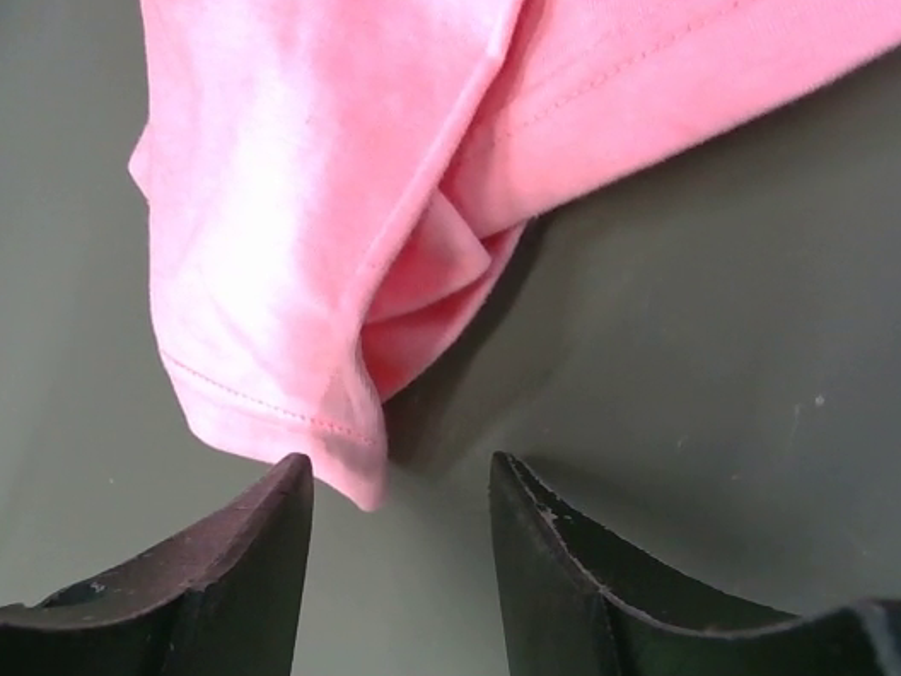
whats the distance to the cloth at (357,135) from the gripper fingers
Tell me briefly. Around 2.8 inches, I'd say.
